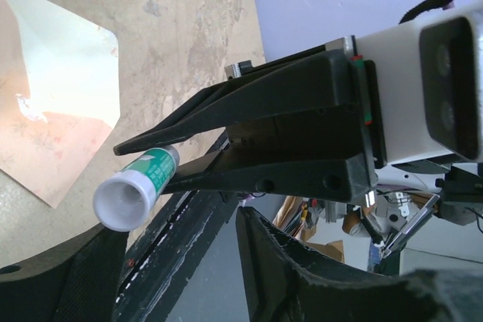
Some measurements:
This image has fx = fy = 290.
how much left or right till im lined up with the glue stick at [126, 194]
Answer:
Left 0.020 m.
